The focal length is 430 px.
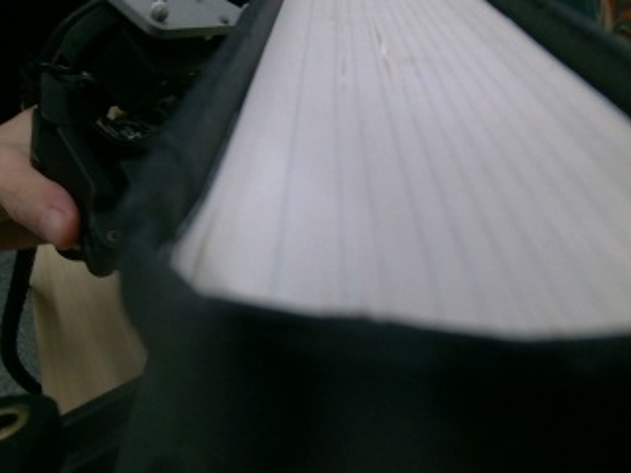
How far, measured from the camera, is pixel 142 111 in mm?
187

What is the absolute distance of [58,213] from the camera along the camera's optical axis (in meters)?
0.168

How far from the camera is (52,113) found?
16.7 cm

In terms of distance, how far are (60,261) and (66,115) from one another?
0.205 metres

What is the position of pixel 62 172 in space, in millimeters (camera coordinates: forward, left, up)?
(170, 99, 25)

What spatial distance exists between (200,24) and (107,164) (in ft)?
0.222

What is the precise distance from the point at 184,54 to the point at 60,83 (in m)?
0.049

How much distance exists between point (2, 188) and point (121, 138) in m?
0.055

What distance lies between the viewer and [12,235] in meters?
0.220

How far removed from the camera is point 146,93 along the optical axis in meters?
0.179

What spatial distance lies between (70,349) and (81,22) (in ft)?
0.656

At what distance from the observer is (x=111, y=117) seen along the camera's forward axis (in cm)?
18.1

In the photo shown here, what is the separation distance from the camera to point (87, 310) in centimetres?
29.7

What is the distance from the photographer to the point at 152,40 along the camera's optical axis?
6.75 inches

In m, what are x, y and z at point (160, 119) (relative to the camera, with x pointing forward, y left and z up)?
(0.194, 0.069, 0.053)

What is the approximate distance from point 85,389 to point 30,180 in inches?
5.31

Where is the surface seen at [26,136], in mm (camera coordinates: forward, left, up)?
(195, 129, 45)

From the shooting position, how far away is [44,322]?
0.290 metres
